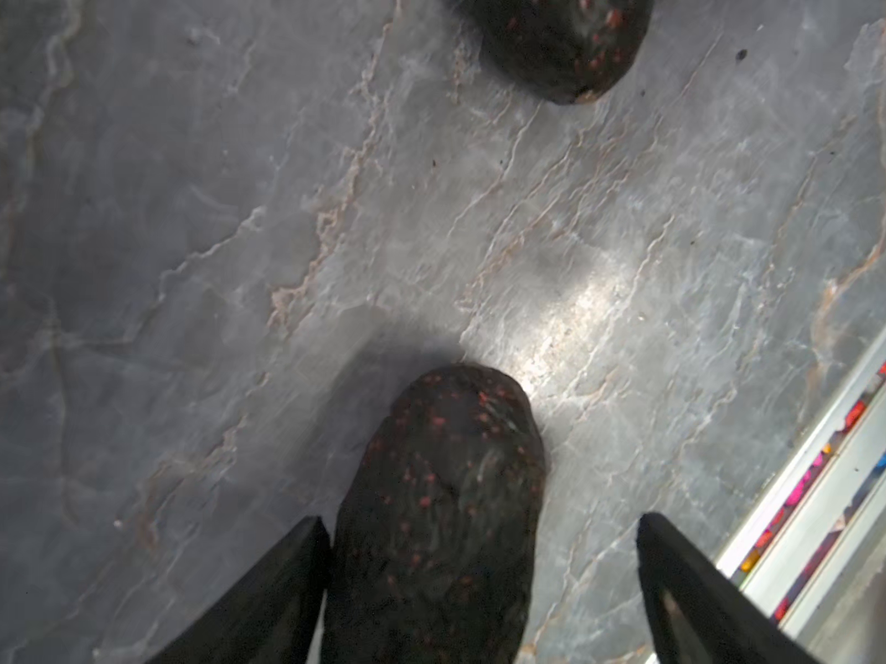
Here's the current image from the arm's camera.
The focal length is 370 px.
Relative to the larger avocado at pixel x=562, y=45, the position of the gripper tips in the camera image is lower.
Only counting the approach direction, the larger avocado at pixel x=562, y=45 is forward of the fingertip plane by 4.1 cm.
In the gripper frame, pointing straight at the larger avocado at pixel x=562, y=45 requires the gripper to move up.
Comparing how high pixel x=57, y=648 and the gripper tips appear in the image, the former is lower.
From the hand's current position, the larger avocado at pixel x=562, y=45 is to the right.
